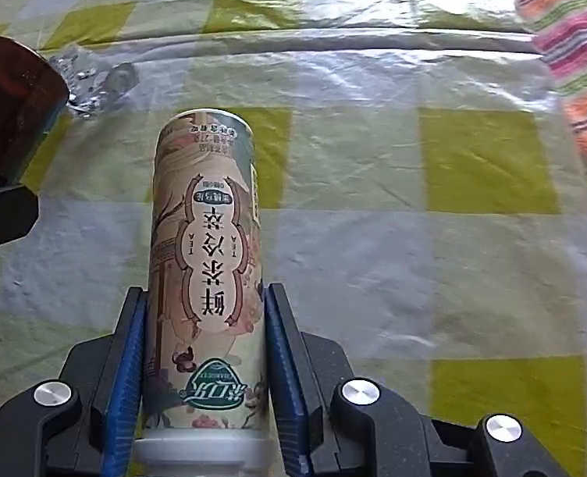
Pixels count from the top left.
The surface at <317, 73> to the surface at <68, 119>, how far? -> 0.130 m
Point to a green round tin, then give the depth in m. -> can't see any green round tin
